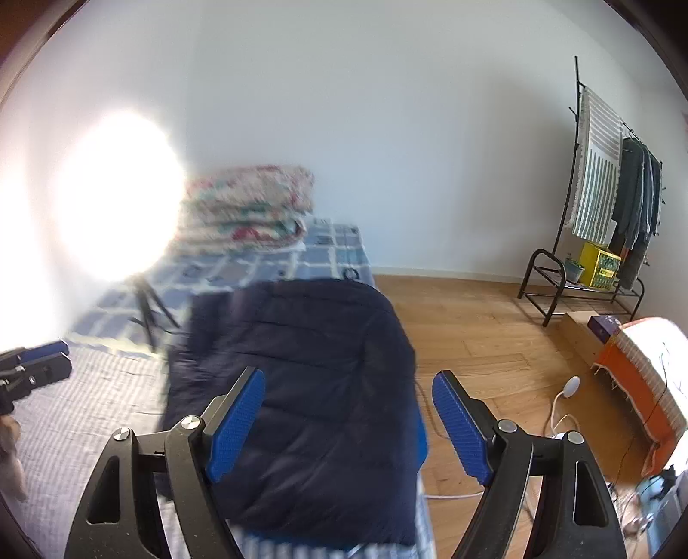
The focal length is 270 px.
1. Say which is more distant from the camera: the spot at pixel (412,206) or the spot at pixel (182,378).
the spot at pixel (412,206)
2. Which one is less deep in the scene, the spot at pixel (273,498) or the spot at pixel (389,193)?
the spot at pixel (273,498)
3. Is the spot at pixel (372,218) less than 580 mm from the camera? (Y/N)
N
4. Estimate depth: the spot at pixel (179,168).
1044 mm
5. How far off is the spot at pixel (367,481) from whoever took this picture?
175 mm
